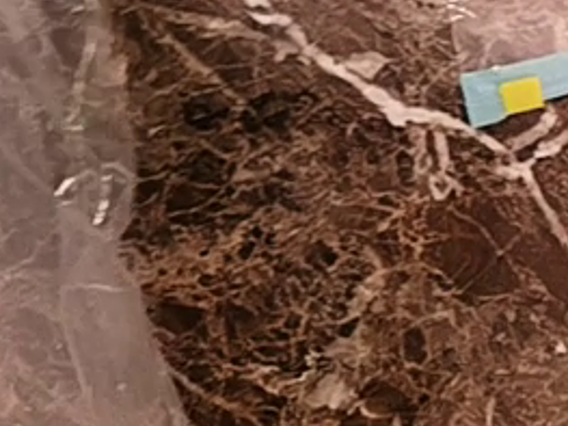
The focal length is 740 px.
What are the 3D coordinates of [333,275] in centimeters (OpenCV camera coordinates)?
(1.4, 1.8, 21.1)

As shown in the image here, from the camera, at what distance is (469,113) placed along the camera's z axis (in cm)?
21.9

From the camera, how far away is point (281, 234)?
0.209 meters

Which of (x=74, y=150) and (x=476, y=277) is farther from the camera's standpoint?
(x=476, y=277)

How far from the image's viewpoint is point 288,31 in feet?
0.707

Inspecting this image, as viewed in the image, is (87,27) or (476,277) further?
(476,277)

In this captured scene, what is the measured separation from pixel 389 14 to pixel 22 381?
0.501 feet

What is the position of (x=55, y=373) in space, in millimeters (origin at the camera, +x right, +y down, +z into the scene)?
(-60, 44, 191)

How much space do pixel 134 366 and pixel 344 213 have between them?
0.238 feet

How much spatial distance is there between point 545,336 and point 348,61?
0.106 meters

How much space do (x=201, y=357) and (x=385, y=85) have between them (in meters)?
0.096

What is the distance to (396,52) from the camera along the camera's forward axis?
8.78 inches

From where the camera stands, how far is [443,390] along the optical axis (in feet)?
0.710

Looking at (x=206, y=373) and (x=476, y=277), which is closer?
(x=206, y=373)

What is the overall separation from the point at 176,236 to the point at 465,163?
0.091 meters

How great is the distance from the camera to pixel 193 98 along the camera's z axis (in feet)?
0.678

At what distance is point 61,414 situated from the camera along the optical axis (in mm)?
190

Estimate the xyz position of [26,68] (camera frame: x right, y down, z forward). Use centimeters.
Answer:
(-7.2, -4.0, 19.6)

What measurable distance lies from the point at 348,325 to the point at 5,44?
0.415ft

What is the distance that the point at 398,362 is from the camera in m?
0.214

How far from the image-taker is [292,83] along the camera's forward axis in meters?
0.214
